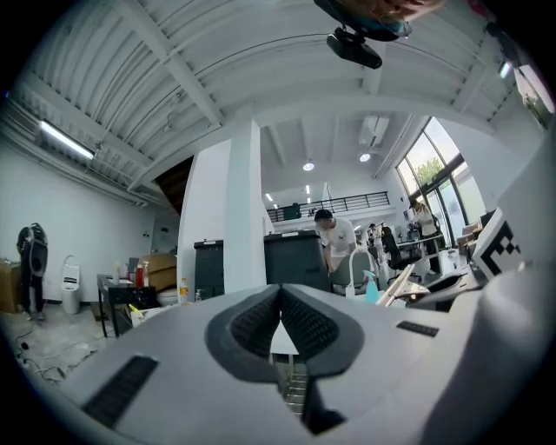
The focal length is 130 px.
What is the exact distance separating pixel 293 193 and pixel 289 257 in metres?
6.380

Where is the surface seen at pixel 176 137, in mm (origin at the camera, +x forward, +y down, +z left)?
(1500, -1285, 1564)

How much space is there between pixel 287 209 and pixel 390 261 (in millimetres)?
5257

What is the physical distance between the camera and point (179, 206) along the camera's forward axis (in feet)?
8.208

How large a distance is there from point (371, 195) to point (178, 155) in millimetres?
7605

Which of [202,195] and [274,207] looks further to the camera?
[274,207]

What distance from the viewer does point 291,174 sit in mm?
6753

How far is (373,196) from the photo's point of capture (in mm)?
5842

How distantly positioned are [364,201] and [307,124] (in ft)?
14.750

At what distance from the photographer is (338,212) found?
240.01 inches

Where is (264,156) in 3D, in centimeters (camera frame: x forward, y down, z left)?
(597.9, -320.0, 70.6)

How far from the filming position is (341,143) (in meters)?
5.263

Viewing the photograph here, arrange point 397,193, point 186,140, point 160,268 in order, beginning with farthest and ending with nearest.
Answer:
1. point 397,193
2. point 186,140
3. point 160,268

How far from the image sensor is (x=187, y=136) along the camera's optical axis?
1429 mm

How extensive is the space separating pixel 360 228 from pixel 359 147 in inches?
169.37

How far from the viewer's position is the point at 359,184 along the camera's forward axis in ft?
19.943

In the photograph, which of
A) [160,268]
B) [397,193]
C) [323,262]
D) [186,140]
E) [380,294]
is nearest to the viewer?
[380,294]

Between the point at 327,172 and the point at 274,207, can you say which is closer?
the point at 327,172

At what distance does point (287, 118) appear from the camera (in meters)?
1.310

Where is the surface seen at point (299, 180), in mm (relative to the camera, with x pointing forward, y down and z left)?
(6678, -2173, -1065)

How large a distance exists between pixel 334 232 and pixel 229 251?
1226 mm

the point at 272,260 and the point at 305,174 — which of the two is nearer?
the point at 272,260

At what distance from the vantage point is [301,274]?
0.970 m
